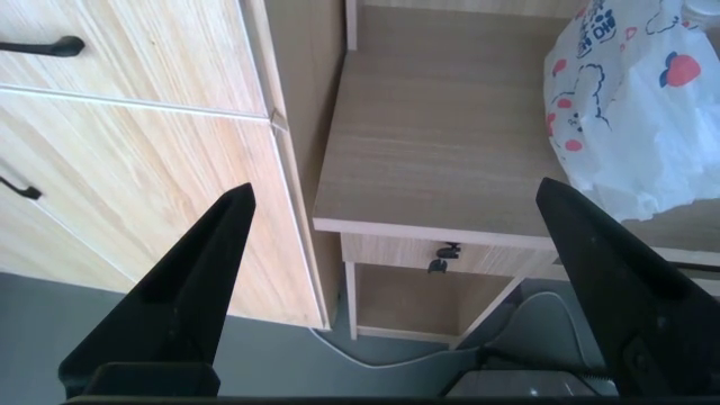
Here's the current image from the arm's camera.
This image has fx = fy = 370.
Where along the depth axis is the point at column 245, row 24, counting from the camera? Tell me briefly.
Along the camera's viewing axis, the point at column 245, row 24 is 270 millimeters out.
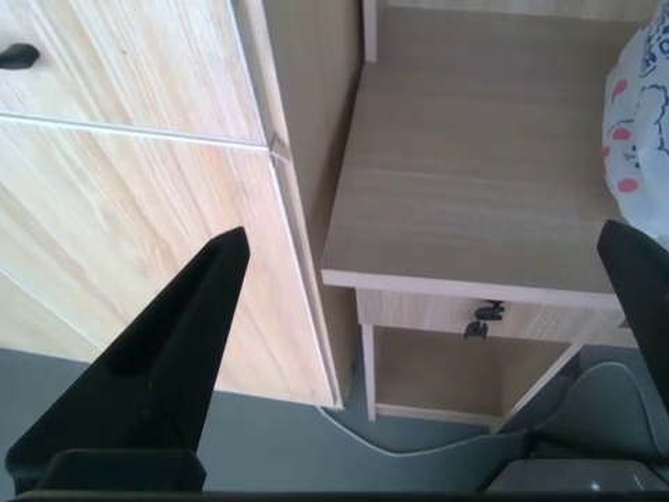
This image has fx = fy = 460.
Where along the depth axis is the point at column 414, row 81, counting from the camera? Tell me briefly.
Along the camera's viewing axis, the point at column 414, row 81 is 556 millimeters out.
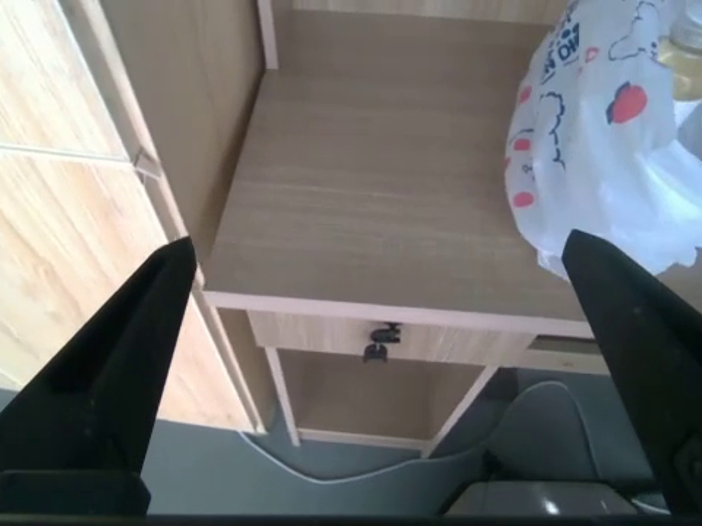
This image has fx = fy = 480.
Where along the depth axis is the shopping bag at column 597, row 145, counting from the camera? Tell me briefly.
Along the camera's viewing axis, the shopping bag at column 597, row 145 is 338 millimeters out.
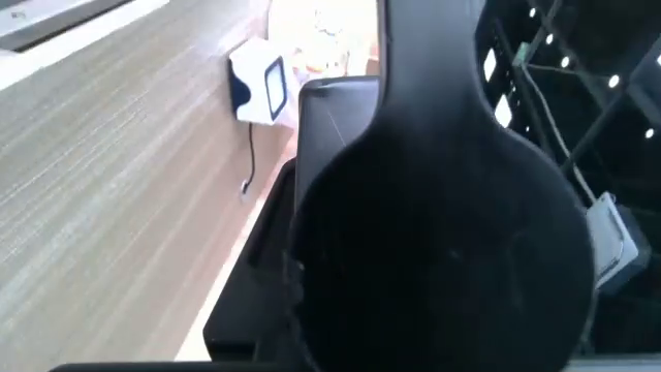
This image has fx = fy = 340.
Where along the depth axis is the point at column 240, row 69, counting from the camera? Tell me briefly.
Along the camera's viewing axis, the point at column 240, row 69 is 500 millimeters out.
